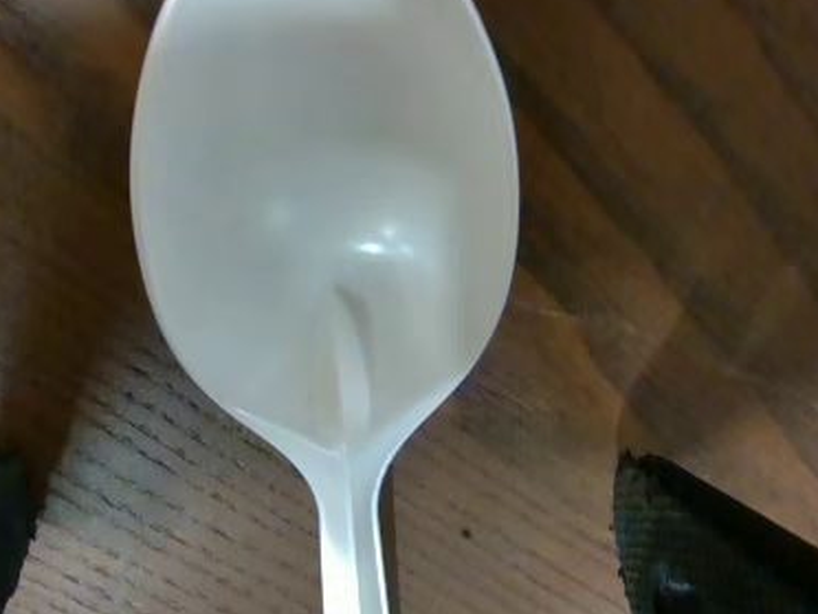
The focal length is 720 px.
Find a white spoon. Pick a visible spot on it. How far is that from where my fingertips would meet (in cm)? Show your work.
Where the fingertips would meet: pixel (305, 493), depth ≈ 9.5 cm
White spoon: pixel (324, 155), depth ≈ 7.5 cm
Forward = object depth - fingertip depth = 7.5 - 9.5 = -2.0 cm
Right of the fingertips ≈ 0.2 cm
Down from the fingertips ≈ -4.3 cm
Distance = sqrt(forward^2 + right^2 + down^2) = sqrt((-2.0)^2 + 0.2^2 + (-4.3)^2) = 4.7 cm
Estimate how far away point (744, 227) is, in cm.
8.6
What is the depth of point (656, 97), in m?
0.08
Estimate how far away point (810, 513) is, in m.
0.11
